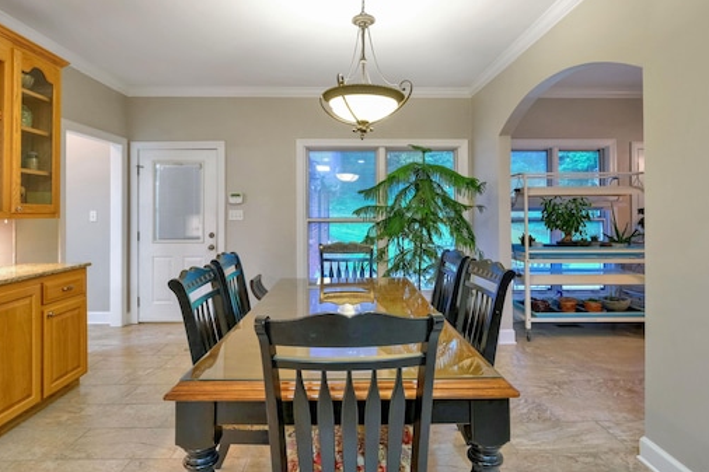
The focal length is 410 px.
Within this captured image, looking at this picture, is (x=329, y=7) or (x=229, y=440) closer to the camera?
(x=229, y=440)

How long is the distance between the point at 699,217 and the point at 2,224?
13.2 feet

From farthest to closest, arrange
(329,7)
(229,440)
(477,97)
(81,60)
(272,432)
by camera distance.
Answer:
(477,97)
(81,60)
(329,7)
(229,440)
(272,432)

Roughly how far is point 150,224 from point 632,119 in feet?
18.3

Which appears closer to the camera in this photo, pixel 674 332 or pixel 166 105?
pixel 674 332

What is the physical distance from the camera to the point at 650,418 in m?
2.02

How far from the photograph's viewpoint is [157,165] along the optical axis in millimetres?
4368

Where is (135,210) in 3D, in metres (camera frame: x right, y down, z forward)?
(-2.38, -0.28, 4.36)

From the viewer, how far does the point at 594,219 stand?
4593 mm

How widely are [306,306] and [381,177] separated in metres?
2.55

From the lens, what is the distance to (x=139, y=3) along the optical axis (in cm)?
250

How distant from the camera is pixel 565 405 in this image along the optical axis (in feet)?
8.72

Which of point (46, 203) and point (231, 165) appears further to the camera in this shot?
point (231, 165)

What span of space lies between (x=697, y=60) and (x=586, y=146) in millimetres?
3321

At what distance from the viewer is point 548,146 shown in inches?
185

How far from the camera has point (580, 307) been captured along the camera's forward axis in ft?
13.6

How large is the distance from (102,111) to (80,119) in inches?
14.5

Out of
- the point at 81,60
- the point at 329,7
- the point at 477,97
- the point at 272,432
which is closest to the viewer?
the point at 272,432

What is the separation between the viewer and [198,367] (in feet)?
4.22

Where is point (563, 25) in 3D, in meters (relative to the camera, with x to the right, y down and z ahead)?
(1.36, -1.37, 2.59)

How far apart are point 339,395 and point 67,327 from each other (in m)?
2.44

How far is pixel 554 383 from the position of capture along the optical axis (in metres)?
3.00

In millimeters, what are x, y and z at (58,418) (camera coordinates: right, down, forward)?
(-1789, 1092, 2485)
